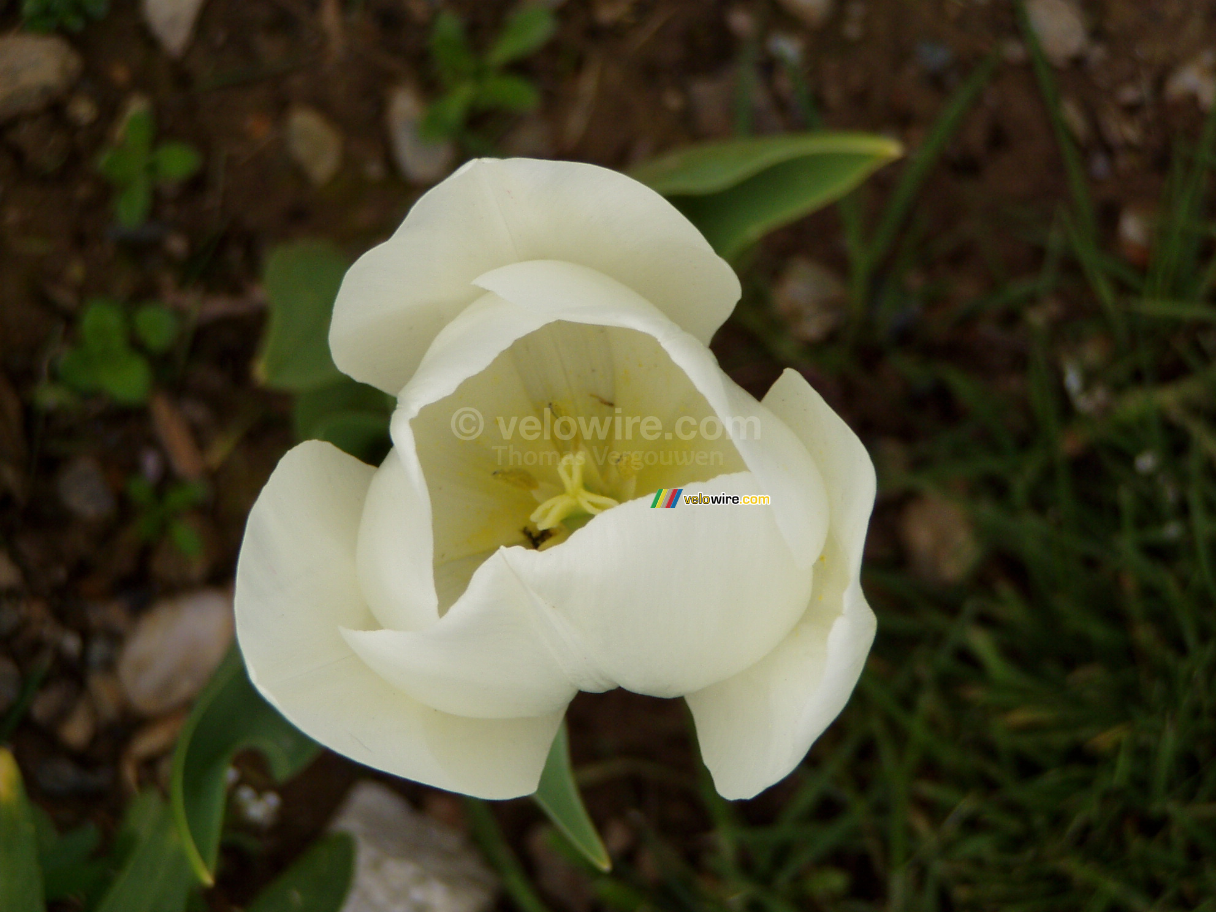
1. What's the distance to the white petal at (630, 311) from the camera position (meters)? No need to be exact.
Roughly 0.19 m.
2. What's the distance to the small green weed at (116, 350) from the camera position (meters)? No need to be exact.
Roughly 0.27 m.
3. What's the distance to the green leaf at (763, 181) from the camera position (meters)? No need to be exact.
Roughly 0.22 m.
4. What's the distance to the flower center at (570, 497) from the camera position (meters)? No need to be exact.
Roughly 0.22 m.
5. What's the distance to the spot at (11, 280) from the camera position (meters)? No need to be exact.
Roughly 0.27 m.
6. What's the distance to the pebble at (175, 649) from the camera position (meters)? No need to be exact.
Roughly 0.27 m.
